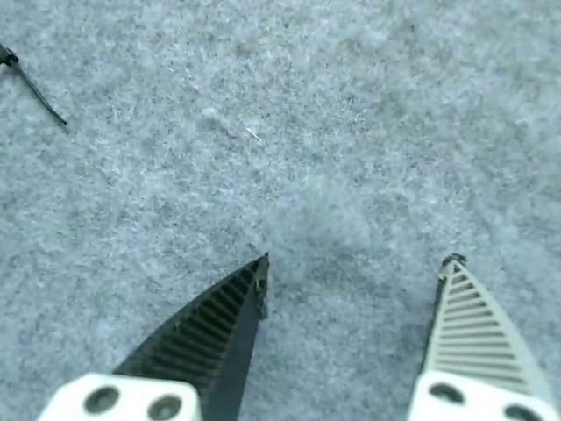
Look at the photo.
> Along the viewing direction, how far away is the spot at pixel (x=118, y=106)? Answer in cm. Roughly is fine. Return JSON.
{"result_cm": 14}
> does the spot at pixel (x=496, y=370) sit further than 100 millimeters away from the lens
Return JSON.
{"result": false}
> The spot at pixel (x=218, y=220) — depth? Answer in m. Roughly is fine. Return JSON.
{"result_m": 0.13}
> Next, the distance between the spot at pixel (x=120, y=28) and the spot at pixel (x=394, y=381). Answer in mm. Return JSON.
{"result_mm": 152}
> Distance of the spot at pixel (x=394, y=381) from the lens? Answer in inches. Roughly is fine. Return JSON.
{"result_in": 5}
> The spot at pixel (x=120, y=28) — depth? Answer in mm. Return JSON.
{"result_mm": 140}
